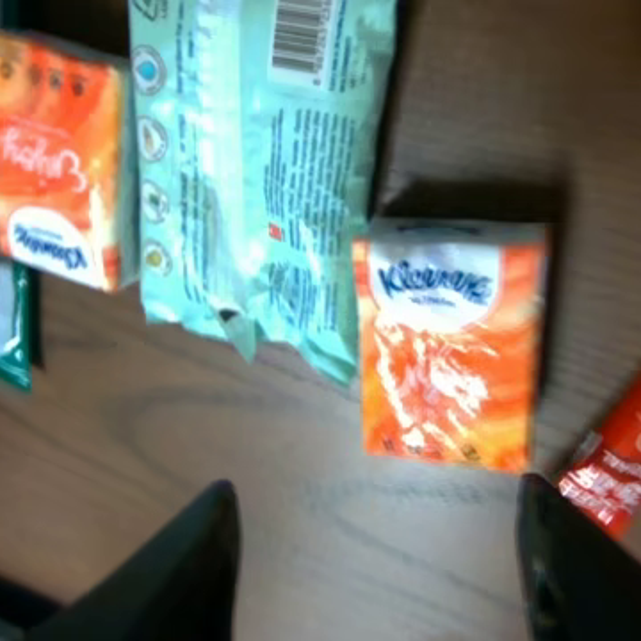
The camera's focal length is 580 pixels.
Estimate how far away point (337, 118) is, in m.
0.153
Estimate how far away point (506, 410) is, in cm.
16.5
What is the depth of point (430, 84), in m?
0.164
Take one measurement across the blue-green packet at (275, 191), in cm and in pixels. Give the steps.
True span ≈ 7.1 cm
Endpoints: (141, 191), (369, 191)
Span in the image = 369 - 141 = 228 px
